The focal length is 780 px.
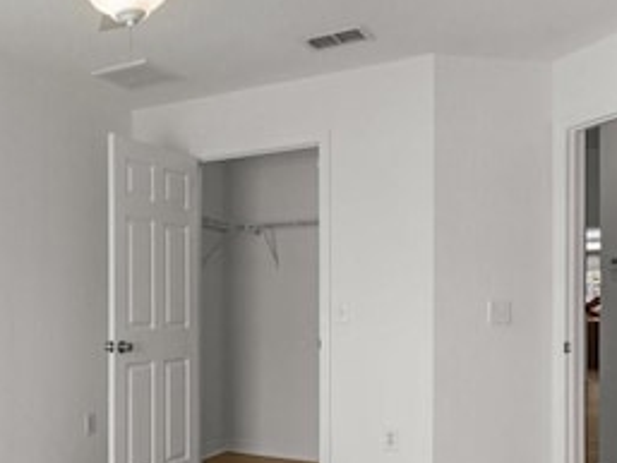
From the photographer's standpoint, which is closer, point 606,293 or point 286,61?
point 286,61

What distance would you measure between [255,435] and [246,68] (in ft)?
9.33

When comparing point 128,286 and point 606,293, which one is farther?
point 606,293

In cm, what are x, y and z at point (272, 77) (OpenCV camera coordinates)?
(-22, -83, 446)

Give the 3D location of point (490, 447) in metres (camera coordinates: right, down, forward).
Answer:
(0.91, 1.12, 4.15)

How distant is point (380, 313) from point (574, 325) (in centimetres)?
96

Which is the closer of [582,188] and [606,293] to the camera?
[582,188]

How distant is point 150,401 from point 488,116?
230cm

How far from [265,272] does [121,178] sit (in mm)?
2040

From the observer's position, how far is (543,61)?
439cm

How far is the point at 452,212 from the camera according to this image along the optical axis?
13.8ft

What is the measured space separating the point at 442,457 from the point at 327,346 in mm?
824

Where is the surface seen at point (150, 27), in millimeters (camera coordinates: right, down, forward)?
(-727, -910, 3573)

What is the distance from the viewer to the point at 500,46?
13.6 ft

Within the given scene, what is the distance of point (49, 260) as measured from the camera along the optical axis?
4084mm

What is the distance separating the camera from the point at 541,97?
440 cm

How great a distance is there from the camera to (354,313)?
14.1 ft

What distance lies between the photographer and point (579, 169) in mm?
4367

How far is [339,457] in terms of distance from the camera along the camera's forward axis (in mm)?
4240

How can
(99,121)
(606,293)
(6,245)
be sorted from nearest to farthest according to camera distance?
(6,245) < (99,121) < (606,293)

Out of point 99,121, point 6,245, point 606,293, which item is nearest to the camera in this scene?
point 6,245

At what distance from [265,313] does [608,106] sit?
2730mm

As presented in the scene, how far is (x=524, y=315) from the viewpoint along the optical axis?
428 cm
